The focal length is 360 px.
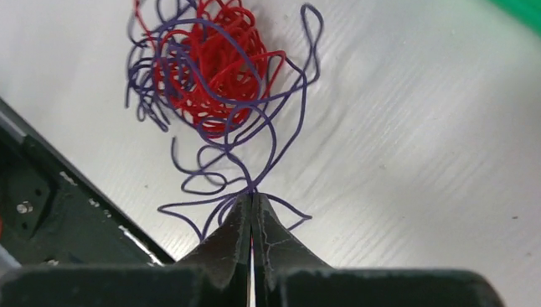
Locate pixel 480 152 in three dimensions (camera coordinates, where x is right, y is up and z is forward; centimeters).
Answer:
(10.9, 0.1, 19.2)

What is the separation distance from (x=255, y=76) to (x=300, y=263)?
0.469 feet

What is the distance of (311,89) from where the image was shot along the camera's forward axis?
21.4 centimetres

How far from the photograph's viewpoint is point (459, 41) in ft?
0.611

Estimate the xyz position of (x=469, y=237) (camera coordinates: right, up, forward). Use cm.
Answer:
(10.9, -4.6, 20.1)

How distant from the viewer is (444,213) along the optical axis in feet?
0.665

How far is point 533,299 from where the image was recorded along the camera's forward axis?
196 millimetres

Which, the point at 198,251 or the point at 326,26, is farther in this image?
the point at 326,26

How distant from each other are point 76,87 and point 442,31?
0.825ft

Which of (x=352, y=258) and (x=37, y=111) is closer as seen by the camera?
(x=352, y=258)

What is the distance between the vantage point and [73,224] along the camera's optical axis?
29.3 cm

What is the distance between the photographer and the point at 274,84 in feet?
0.723

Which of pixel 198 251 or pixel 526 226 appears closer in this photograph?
pixel 198 251

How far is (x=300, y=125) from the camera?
0.220 metres

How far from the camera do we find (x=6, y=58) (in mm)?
290

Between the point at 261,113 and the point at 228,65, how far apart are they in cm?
3.9

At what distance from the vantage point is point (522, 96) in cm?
18.2

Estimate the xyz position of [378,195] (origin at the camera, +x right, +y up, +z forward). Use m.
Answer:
(0.062, -0.024, 0.213)

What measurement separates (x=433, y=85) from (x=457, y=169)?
0.047 meters

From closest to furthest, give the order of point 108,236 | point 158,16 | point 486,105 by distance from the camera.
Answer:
point 486,105 < point 158,16 < point 108,236

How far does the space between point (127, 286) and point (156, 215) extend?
9.84 inches

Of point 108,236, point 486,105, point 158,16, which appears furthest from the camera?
point 108,236

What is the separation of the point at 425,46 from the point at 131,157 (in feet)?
0.681
